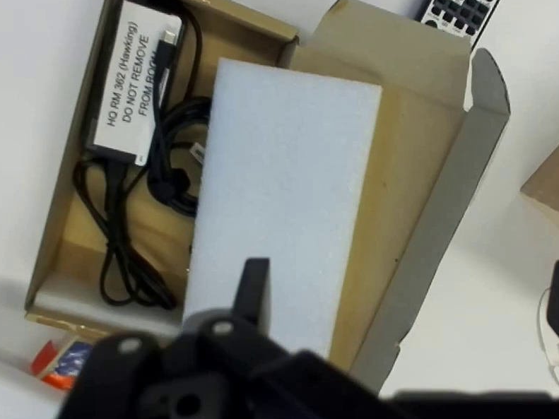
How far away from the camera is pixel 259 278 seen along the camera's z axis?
0.468 ft

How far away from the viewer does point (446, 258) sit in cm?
47.0

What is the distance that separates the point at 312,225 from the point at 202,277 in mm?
92

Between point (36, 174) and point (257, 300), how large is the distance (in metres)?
0.340

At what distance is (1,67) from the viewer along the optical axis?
0.388 metres

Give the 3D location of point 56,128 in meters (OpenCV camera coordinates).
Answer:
(-0.168, -0.061, 0.404)

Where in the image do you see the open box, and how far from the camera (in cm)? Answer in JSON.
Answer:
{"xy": [237, 41], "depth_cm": 39.6}

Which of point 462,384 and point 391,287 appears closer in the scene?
point 391,287

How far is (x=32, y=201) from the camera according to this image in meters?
0.419

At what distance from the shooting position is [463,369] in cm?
51.2

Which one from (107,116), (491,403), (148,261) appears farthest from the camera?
(148,261)

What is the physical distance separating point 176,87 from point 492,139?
9.16 inches

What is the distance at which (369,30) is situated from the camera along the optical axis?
0.333m

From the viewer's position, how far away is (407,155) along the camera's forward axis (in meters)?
0.343

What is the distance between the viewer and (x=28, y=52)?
0.386 metres

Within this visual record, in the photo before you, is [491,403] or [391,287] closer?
[491,403]

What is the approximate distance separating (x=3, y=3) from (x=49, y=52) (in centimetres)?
4.1

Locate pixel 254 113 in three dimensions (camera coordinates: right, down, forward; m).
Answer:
(-0.016, -0.063, 0.342)
